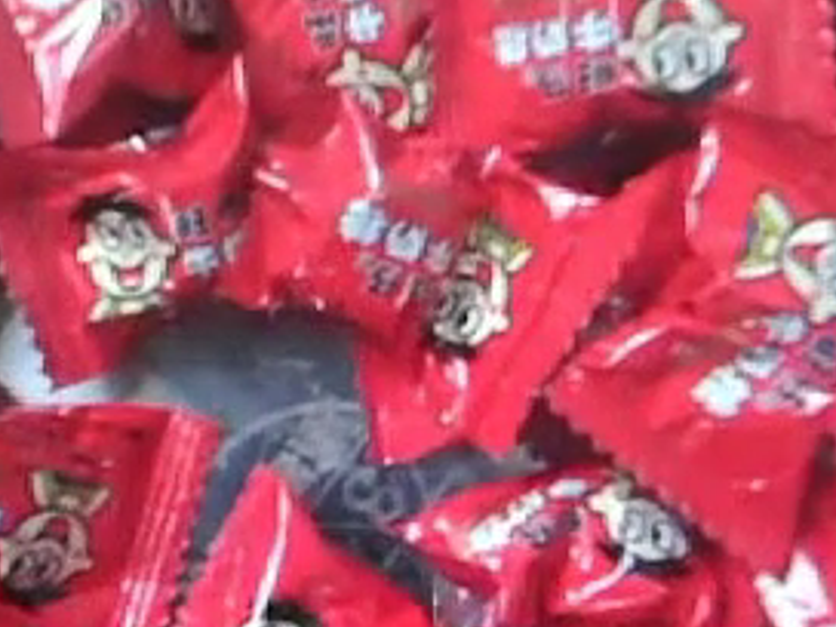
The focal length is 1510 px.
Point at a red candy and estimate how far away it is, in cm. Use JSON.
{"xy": [87, 1], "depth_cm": 16.1}
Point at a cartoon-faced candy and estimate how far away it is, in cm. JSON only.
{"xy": [683, 38], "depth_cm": 15.7}
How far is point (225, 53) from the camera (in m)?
0.168
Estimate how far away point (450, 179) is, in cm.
16.0
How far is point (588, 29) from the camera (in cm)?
15.7
